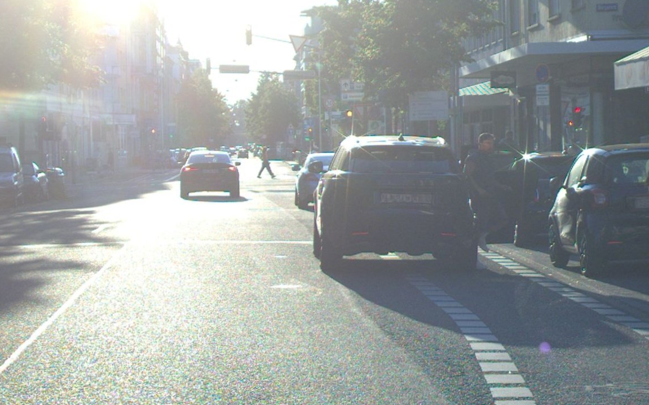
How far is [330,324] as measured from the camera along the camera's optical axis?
16.9 metres

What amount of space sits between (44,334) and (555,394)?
17.2ft

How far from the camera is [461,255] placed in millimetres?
23901

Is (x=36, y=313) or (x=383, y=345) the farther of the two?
(x=36, y=313)

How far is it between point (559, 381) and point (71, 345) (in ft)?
13.8

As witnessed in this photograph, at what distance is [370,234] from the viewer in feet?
74.5

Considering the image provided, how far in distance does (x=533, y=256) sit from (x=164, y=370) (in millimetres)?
14274

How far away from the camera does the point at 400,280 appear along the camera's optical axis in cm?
2234

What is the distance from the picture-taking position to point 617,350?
1494 cm

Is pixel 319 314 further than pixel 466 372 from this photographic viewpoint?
Yes

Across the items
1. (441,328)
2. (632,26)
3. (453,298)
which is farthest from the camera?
(632,26)

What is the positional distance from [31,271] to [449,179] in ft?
17.4

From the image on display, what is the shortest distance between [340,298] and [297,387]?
714 cm

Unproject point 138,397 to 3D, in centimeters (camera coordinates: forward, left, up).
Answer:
(1196, 114, -119)

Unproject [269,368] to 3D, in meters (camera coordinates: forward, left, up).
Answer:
(13.55, 0.38, -1.15)

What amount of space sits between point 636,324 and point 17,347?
573 centimetres

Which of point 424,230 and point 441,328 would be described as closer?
point 441,328

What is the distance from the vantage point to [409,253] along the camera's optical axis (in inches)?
936

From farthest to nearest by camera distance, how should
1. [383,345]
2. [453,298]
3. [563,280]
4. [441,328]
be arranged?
1. [563,280]
2. [453,298]
3. [441,328]
4. [383,345]

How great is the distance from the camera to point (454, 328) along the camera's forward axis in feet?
55.0

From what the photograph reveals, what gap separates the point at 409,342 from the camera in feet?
50.5

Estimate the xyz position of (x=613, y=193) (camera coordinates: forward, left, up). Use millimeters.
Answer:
(22854, -3424, 104)

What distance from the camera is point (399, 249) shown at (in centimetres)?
2338
